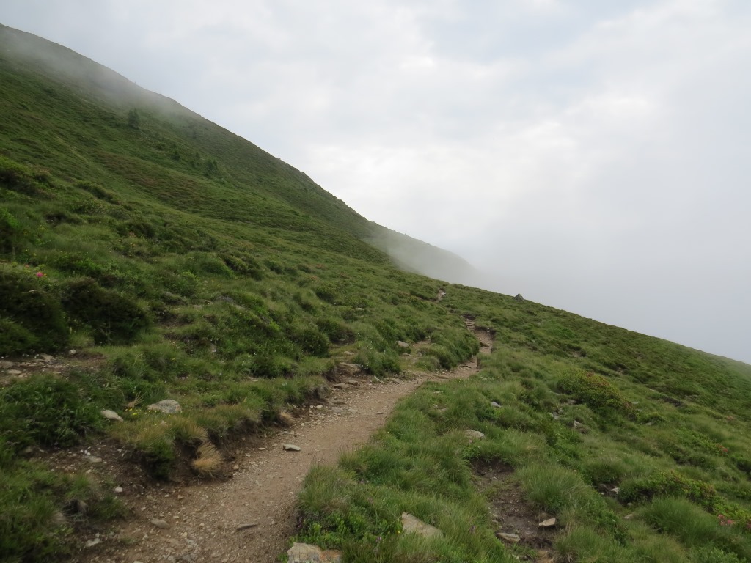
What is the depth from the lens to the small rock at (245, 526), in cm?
530.1
